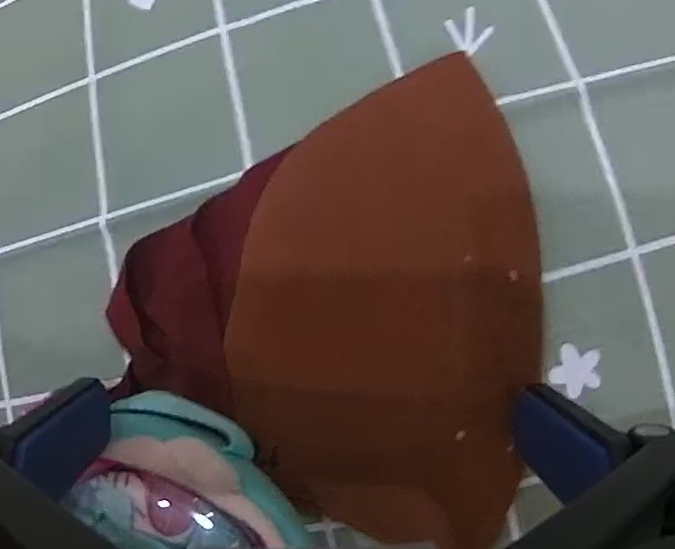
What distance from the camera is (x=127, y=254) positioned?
18.3 cm

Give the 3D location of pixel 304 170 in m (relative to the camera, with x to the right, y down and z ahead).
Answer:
(-0.009, -0.028, 0.176)

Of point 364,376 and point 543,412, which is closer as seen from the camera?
point 543,412

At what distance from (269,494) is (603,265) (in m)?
0.101

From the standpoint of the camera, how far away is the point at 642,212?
0.159 m

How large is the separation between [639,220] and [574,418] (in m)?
0.071

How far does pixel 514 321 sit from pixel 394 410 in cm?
3.7

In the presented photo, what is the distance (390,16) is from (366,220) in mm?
62

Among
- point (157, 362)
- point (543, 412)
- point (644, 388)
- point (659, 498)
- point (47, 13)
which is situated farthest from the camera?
point (47, 13)

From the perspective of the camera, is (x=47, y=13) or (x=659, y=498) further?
(x=47, y=13)

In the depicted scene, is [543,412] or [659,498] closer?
[659,498]

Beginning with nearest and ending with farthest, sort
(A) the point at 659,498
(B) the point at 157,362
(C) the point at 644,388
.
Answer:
(A) the point at 659,498
(C) the point at 644,388
(B) the point at 157,362

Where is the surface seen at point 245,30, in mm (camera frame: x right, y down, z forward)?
(-28, -74, 188)

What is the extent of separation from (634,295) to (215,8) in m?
0.150

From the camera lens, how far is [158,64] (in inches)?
7.57

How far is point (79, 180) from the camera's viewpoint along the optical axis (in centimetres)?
19.2

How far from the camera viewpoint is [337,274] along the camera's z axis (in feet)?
0.557

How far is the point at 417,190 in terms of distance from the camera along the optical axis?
17.0 centimetres

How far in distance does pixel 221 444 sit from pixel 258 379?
0.023 metres

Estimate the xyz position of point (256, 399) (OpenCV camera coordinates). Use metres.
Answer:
(-0.021, 0.033, 0.168)

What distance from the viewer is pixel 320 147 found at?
6.95 inches

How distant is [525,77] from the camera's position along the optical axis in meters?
0.170

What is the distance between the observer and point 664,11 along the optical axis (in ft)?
0.539
